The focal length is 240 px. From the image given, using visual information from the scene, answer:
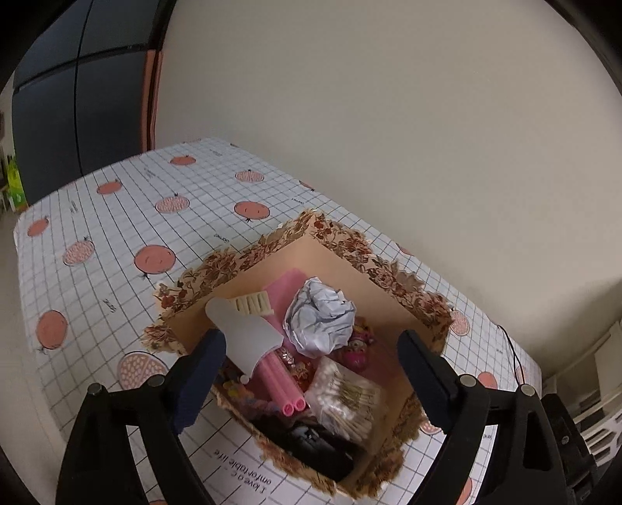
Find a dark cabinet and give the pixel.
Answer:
[78,117]

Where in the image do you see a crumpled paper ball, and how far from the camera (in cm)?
[321, 317], 27.5 cm

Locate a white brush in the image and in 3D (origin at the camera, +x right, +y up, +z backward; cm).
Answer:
(249,330), at (-5.8, -6.1, -22.0)

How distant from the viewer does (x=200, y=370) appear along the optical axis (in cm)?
8.0

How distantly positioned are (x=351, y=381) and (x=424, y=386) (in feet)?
0.472

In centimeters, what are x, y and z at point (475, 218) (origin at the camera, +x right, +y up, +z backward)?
(35.8, 10.5, -42.1)

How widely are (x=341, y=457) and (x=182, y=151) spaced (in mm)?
766

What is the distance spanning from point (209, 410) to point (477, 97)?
669 mm

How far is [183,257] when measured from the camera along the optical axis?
331mm

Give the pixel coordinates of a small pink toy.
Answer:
[356,352]

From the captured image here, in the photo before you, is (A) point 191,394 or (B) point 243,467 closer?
(A) point 191,394

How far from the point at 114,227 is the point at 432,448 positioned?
621mm

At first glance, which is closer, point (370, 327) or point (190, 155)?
point (370, 327)

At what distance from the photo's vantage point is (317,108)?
517mm

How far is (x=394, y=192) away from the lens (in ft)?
1.678

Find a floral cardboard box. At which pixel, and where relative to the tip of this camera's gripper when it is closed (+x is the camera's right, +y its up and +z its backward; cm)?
(342, 243), offset (4.3, 6.5, -17.5)

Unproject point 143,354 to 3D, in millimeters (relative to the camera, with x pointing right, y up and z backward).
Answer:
(-197, -103, -219)

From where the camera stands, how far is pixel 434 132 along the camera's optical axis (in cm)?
39.3

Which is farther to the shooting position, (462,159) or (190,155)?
(190,155)

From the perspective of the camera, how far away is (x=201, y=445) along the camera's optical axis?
177mm

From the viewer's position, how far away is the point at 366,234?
511 millimetres

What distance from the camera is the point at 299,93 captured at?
20.46 inches
